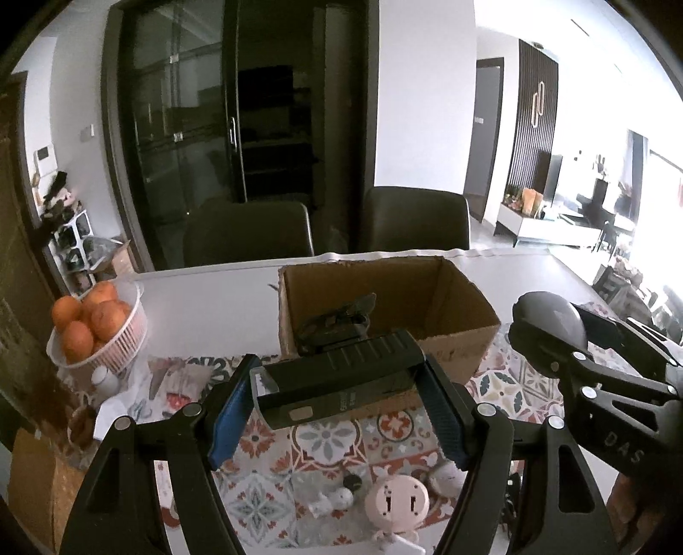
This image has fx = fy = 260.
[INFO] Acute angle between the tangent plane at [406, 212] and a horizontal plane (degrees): 66
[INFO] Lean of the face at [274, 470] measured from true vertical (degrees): 88
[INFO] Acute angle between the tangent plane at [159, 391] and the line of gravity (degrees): 63
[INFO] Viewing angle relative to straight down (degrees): 55
